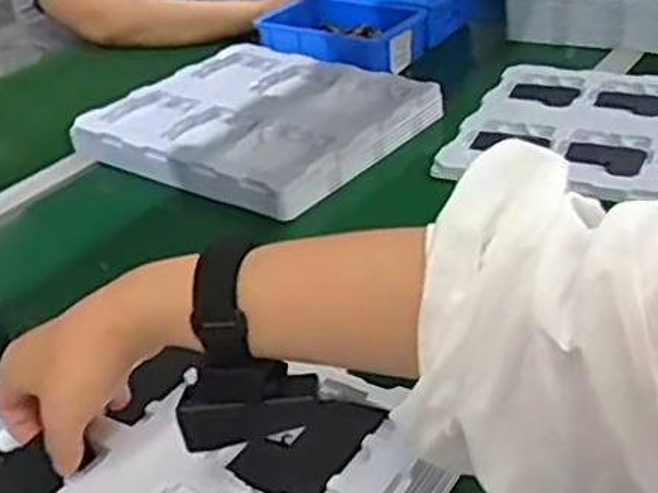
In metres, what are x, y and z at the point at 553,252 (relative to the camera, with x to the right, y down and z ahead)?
(0.092, 0.002, 0.338)

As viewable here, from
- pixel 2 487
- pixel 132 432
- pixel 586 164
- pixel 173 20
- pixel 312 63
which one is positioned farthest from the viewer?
pixel 173 20

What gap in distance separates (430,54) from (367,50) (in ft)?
0.459

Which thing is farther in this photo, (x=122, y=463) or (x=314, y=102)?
(x=314, y=102)

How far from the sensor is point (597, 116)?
90.1cm

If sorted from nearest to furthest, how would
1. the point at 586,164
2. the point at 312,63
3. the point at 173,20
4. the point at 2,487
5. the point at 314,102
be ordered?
1. the point at 2,487
2. the point at 586,164
3. the point at 314,102
4. the point at 312,63
5. the point at 173,20

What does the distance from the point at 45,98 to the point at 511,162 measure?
2.858 ft

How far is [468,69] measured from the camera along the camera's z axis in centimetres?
121.3

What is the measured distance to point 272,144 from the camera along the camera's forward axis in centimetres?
88.8

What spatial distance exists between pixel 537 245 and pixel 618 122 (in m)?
0.595

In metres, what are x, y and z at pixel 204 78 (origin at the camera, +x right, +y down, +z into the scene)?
(-0.151, -0.205, 1.063)

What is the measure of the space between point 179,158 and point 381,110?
0.737ft

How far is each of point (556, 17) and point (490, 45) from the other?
133 mm

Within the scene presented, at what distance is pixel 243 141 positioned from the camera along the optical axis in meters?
0.909

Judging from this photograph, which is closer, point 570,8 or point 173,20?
point 570,8

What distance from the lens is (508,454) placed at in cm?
34.0

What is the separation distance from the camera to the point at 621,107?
910 millimetres

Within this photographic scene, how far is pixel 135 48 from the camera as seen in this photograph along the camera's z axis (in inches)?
48.39

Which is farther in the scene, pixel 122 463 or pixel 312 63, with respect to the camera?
pixel 312 63

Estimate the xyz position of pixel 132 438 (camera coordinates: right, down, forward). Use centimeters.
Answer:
(-11.8, 11.6, 51.5)

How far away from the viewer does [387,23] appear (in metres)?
1.183

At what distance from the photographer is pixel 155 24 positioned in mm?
1219

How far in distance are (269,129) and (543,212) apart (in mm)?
595
